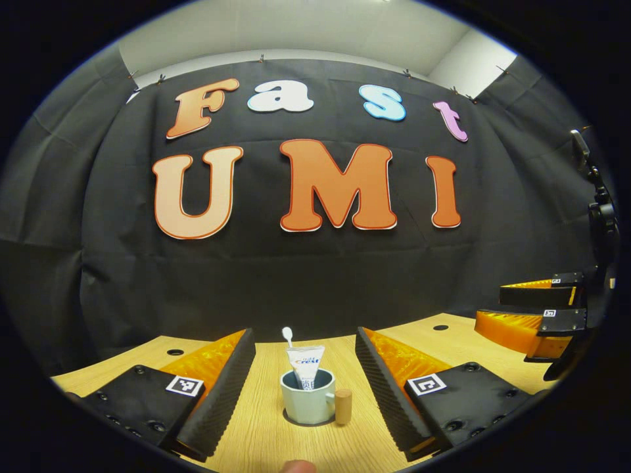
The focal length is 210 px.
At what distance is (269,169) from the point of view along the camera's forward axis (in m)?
0.595

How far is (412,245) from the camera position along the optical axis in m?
0.677

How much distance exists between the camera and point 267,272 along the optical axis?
23.64 inches

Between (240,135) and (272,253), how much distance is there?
0.465m

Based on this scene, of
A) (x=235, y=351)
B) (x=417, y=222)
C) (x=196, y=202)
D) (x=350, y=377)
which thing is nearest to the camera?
(x=235, y=351)

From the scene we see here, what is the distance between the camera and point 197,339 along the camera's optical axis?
1.834 ft

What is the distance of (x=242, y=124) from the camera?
23.46 inches

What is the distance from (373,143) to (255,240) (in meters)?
0.550

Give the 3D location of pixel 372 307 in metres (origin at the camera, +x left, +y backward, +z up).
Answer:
(-0.200, -0.663, -0.276)

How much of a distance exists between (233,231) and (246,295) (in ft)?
0.738

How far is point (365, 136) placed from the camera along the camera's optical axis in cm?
65.2

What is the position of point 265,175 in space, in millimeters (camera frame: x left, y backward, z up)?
(148, -593, 210)

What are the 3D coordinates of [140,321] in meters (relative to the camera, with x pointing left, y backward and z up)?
(0.631, -0.492, -0.354)

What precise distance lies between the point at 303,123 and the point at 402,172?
400 mm

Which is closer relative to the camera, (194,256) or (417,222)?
(194,256)

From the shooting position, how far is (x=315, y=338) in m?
0.638

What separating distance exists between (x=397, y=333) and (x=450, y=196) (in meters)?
0.631

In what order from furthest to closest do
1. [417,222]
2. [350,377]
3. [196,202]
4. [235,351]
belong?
[417,222], [196,202], [350,377], [235,351]

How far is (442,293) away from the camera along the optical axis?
0.712 m

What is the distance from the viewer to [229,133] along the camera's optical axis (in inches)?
23.09

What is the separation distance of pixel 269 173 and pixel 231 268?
0.345m

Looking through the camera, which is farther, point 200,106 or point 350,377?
point 200,106
